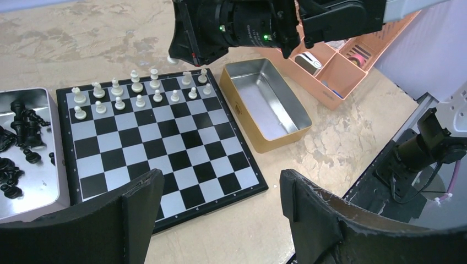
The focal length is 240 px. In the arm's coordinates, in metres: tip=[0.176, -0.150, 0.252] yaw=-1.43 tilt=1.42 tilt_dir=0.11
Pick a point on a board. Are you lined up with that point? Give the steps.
Board: pixel (179, 137)
Where the gripper would land if lowered vertically: (194, 240)
Gap right in the image ≈ -0.042 m
Gap up in the image ≈ 0.157 m
Image right, in the arm's axes = (cos(yaw), sin(yaw)) = (cos(-1.43), sin(-1.43)) = (0.140, -0.990)
Image up, in the arm's axes = (-sin(yaw), cos(yaw)) = (0.990, 0.140)
Move = gap right × image right + gap up × image up = -0.042 × (0.140, -0.990) + 0.157 × (0.990, 0.140) = (0.150, 0.064) m
Goal = tip + move = (0.176, -0.150) + (0.150, 0.064) = (0.326, -0.086) m
Distance to move = √(0.150² + 0.064²) = 0.163 m
Lined up (within 0.02 m)? 0.163 ≥ 0.02, so no
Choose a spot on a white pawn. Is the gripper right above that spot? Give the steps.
White pawn: pixel (80, 114)
Where the gripper would land if lowered vertically: (194, 240)
Gap right in the image ≈ -0.202 m
Gap up in the image ≈ 0.175 m
Image right, in the arm's axes = (cos(yaw), sin(yaw)) = (cos(-1.43), sin(-1.43)) = (0.140, -0.990)
Image up, in the arm's axes = (-sin(yaw), cos(yaw)) = (0.990, 0.140)
Move = gap right × image right + gap up × image up = -0.202 × (0.140, -0.990) + 0.175 × (0.990, 0.140) = (0.145, 0.224) m
Goal = tip + move = (0.176, -0.150) + (0.145, 0.224) = (0.321, 0.074) m
Distance to move = √(0.145² + 0.224²) = 0.267 m
Lined up (within 0.02 m)? 0.267 ≥ 0.02, so no
